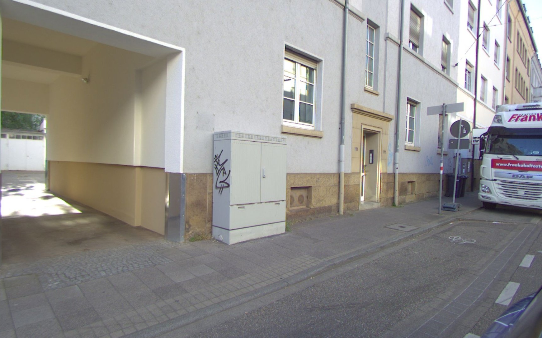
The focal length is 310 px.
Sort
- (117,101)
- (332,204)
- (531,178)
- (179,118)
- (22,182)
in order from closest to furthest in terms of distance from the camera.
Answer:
(179,118) → (117,101) → (332,204) → (531,178) → (22,182)

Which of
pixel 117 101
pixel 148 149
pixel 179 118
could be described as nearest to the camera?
pixel 179 118

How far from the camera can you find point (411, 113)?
12.4 metres

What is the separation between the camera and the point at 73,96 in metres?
9.32

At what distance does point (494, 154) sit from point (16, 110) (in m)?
17.7

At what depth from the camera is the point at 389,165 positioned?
35.1ft

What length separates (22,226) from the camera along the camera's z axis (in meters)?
5.64

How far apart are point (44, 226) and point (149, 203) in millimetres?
2018

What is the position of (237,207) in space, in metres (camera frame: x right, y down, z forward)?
(-0.57, 0.62, 5.19)

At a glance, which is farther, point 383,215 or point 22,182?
point 22,182

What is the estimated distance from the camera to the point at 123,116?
6438 millimetres

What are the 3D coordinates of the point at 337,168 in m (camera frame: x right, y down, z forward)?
(1.80, -0.02, 8.41)

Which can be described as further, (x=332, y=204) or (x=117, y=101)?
(x=332, y=204)

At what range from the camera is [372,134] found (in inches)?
406

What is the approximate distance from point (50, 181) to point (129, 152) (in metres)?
8.48

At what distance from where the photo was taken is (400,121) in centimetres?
1122

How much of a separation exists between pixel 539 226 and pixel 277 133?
25.3 feet

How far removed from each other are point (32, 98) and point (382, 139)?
43.1 ft

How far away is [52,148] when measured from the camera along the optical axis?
1154 centimetres

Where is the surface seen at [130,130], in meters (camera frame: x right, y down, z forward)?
(-2.87, -0.75, 6.18)

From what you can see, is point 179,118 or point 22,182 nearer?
point 179,118

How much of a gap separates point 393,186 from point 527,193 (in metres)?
4.10

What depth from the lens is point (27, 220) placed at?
20.3 feet
